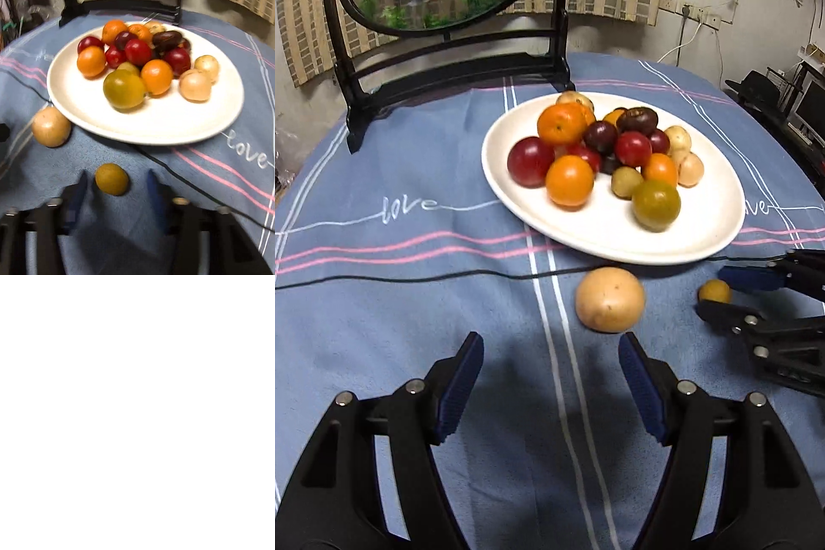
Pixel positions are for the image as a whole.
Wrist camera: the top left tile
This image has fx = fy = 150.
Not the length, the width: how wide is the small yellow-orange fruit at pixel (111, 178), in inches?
1.1

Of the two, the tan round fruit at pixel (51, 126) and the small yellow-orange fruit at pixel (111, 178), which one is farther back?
tan round fruit

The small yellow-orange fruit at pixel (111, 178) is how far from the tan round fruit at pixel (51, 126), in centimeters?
7.7

